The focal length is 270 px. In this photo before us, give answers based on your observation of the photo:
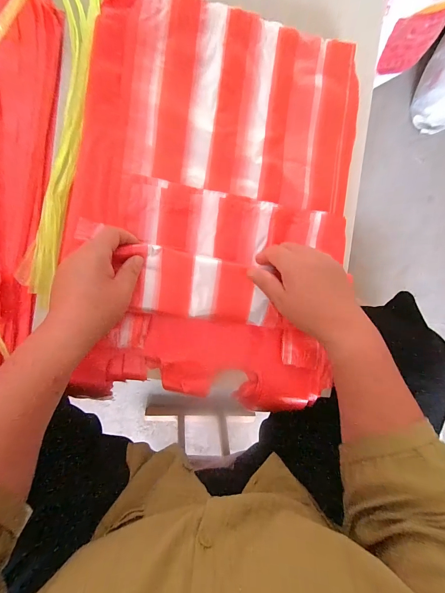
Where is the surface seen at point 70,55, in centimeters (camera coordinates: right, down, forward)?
(-19.9, -31.3, 37.7)

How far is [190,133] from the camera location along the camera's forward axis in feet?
1.243

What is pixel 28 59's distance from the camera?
0.357 meters

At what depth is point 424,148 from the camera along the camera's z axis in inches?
38.03

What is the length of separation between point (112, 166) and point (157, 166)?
56 millimetres

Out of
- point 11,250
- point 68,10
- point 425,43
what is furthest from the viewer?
point 425,43

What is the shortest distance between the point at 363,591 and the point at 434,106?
3.973ft

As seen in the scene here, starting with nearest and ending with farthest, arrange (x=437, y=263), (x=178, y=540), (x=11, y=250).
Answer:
(x=178, y=540), (x=11, y=250), (x=437, y=263)

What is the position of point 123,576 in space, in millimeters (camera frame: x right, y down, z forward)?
(-80, 228, 210)

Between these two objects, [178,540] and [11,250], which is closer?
[178,540]

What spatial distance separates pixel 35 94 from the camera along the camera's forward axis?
364 millimetres

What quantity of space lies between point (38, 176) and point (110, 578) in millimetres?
437

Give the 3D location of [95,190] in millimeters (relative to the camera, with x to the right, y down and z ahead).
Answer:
(-162, -133, 358)

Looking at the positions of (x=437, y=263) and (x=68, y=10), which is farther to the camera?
(x=437, y=263)

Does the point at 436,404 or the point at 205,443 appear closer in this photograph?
the point at 436,404

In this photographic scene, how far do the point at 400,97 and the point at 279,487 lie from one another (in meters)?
1.215

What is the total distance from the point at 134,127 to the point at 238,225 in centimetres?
18.4

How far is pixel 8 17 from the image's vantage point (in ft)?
1.125

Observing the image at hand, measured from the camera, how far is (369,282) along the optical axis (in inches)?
36.30

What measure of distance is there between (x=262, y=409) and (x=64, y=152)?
0.448 m

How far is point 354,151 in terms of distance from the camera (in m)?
0.433

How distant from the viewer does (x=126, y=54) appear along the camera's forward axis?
1.193 ft

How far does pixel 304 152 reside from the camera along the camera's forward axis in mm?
397
